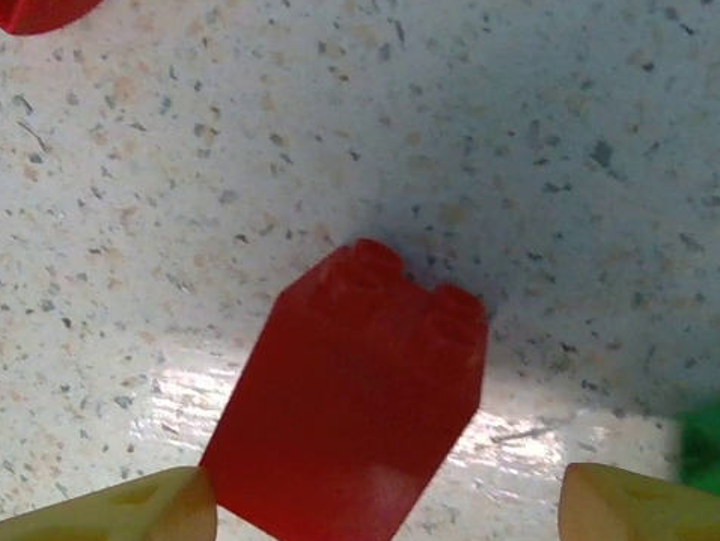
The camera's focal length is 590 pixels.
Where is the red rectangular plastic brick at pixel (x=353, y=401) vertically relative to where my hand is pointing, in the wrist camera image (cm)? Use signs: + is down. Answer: -2.0
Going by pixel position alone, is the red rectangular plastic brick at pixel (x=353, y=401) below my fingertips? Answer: no
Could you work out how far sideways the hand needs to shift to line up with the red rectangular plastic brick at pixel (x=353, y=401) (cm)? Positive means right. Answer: -0.5
